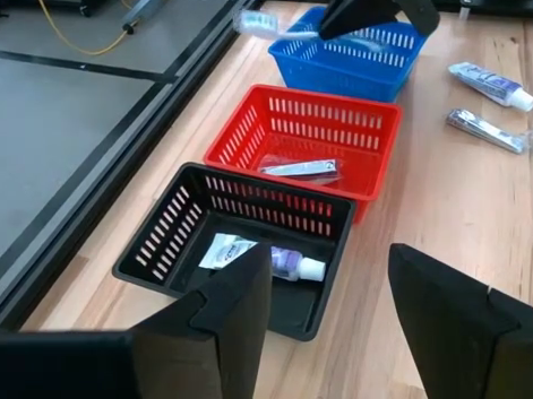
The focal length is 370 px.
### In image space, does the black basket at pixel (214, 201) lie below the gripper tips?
No.

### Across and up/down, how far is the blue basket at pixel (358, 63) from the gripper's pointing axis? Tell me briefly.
Move 6.3 cm to the right and 5.8 cm up.

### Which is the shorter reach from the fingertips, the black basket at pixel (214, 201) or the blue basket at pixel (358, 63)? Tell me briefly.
Looks like the black basket.

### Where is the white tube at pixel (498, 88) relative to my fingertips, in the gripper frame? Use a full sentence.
It's 20.4 cm to the right, 3.3 cm up and 31.5 cm forward in the gripper's frame.

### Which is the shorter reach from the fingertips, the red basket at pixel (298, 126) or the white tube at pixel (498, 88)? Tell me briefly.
Looks like the red basket.

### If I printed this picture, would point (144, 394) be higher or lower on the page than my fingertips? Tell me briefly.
Point (144, 394) is lower in the picture.

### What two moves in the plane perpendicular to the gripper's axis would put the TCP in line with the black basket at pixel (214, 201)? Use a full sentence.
Move the gripper 8.9 cm to the left and 6.2 cm down.

